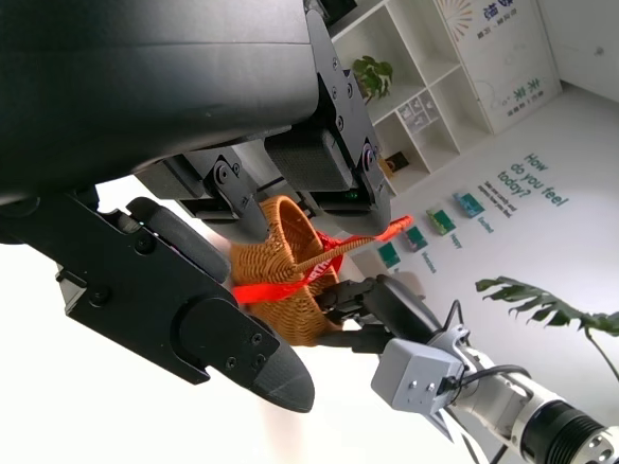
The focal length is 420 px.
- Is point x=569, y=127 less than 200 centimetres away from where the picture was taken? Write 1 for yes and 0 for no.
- 0
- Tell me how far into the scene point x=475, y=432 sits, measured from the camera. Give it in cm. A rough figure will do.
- 247 centimetres
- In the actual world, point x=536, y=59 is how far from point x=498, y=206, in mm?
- 1371 millimetres
